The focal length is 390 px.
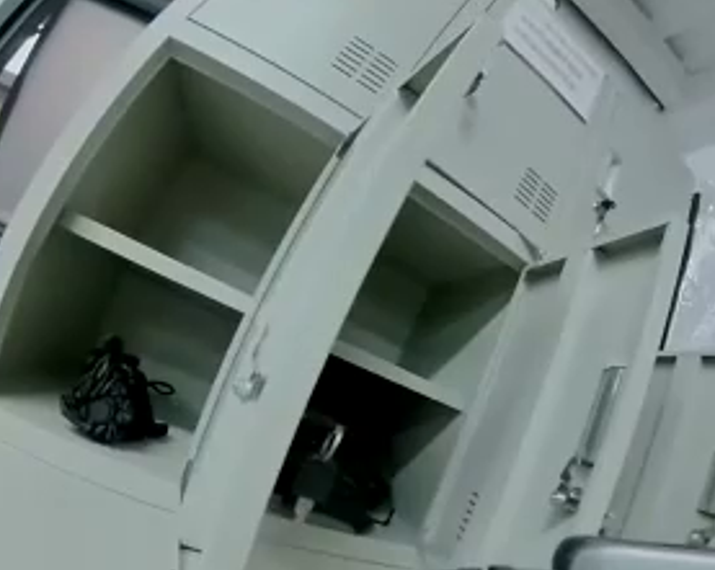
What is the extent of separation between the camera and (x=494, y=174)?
0.524m

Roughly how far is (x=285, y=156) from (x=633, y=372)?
565mm

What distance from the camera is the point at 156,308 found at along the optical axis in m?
0.776

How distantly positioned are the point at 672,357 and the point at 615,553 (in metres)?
0.600

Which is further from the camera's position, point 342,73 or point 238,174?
point 238,174

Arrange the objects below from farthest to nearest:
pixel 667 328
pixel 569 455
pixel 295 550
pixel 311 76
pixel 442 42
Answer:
pixel 667 328, pixel 442 42, pixel 311 76, pixel 295 550, pixel 569 455

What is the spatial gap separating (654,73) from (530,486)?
5.894 feet

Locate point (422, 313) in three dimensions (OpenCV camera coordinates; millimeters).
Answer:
(144, 62, 883)

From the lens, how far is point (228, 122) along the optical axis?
605mm

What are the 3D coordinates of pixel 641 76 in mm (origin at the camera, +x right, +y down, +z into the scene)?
(1088, -960, 1318)

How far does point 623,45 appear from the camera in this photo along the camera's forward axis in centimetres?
126.7

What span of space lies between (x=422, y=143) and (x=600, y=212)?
0.506m

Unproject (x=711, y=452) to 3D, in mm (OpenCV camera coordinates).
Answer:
(465, 207, 341)

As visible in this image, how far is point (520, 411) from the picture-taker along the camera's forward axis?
1.203ft

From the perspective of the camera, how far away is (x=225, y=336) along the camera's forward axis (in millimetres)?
802

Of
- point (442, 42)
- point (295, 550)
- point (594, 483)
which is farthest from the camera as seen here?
point (442, 42)

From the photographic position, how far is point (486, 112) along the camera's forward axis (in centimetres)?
53.5

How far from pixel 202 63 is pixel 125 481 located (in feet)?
1.515

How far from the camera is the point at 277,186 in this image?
2.585 ft

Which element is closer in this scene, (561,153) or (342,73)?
(342,73)

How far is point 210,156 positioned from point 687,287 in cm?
102.9

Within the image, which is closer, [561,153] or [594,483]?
[594,483]

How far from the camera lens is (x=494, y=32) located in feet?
0.814
